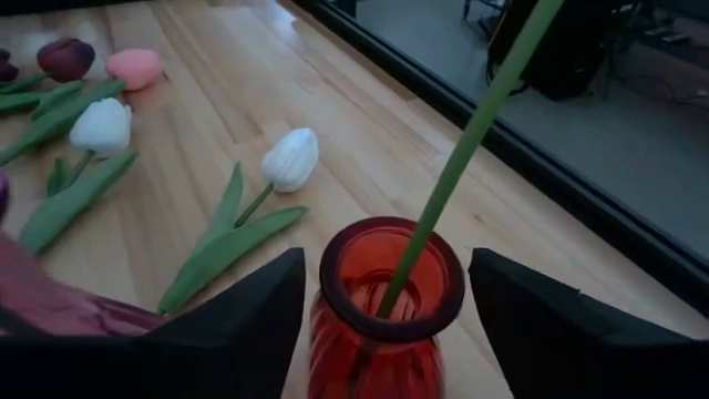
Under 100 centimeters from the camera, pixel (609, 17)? No
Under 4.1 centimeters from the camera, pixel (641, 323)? No
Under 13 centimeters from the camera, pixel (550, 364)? Yes
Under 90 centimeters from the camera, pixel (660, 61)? No
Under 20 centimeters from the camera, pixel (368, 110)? No
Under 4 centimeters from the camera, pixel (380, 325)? No
